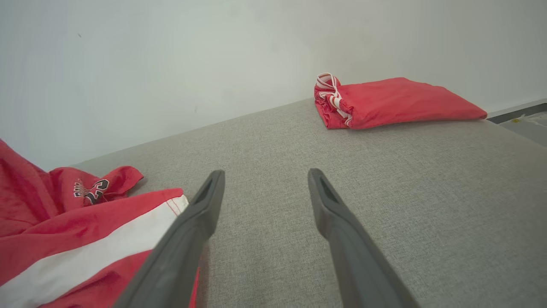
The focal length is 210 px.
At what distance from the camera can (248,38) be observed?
532mm

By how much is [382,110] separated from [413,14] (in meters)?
0.496

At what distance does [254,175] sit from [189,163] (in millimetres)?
115

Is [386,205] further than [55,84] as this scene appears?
No

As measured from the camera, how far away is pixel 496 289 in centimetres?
12.9

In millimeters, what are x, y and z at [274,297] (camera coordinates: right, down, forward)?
(0, 95, 154)

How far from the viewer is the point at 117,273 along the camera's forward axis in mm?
160

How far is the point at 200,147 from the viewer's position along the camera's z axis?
0.348 metres

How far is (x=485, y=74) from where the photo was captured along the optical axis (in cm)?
66.2

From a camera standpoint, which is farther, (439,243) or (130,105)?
(130,105)

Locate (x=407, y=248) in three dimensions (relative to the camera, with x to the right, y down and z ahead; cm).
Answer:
(10.5, 6.2, 16.2)

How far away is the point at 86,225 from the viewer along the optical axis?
19.0 centimetres

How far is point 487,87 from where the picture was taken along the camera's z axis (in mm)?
689

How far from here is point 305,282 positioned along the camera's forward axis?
6.19 inches

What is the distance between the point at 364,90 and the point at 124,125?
638mm

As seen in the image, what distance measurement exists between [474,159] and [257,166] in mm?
244

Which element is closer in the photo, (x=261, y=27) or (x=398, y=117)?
(x=398, y=117)

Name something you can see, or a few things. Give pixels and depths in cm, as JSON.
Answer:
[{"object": "garment", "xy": [68, 222], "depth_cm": 19.0}]
